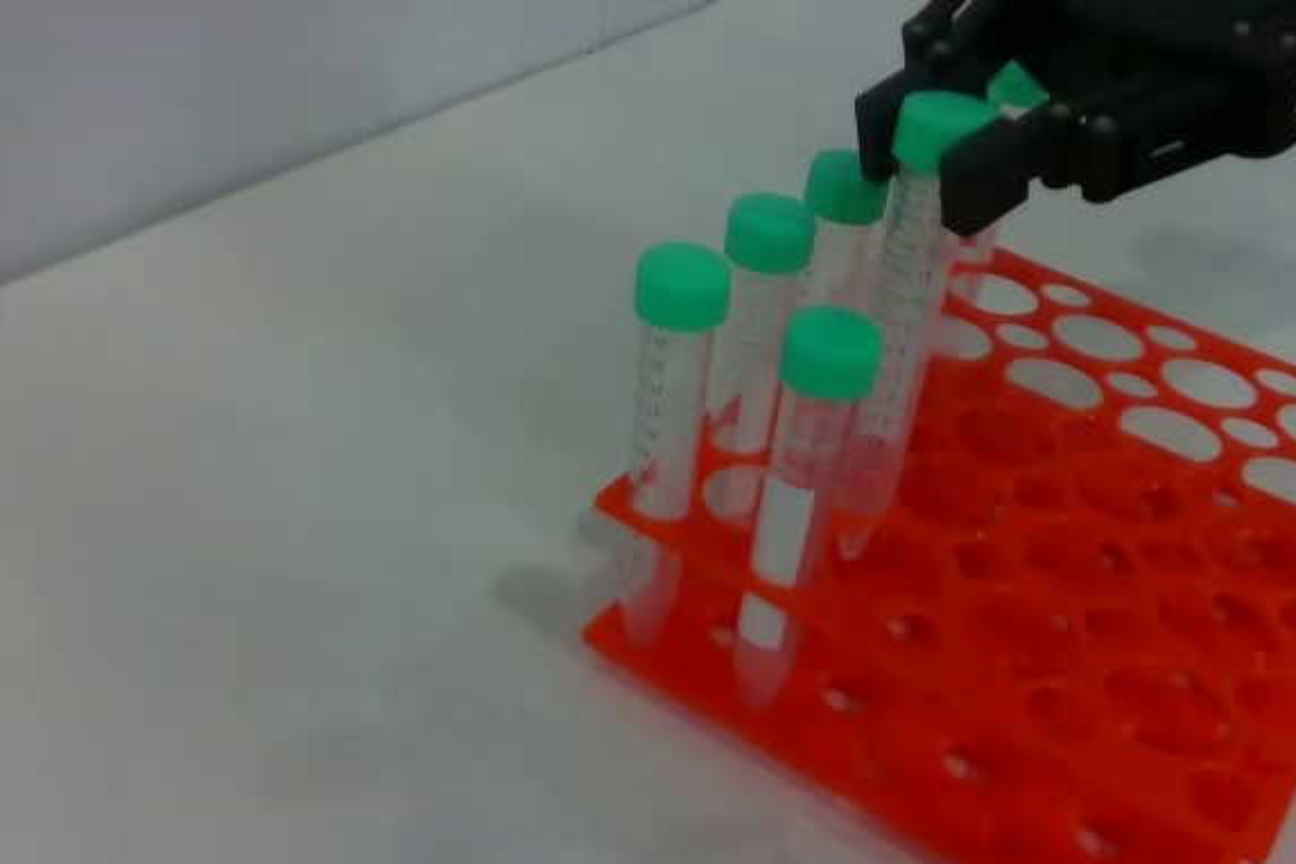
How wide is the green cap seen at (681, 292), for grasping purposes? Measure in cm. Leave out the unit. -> 2.0
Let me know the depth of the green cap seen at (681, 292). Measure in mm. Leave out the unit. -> 290
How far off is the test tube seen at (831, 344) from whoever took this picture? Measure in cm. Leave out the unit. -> 27.8
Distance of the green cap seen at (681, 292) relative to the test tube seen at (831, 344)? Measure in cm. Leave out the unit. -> 3.5
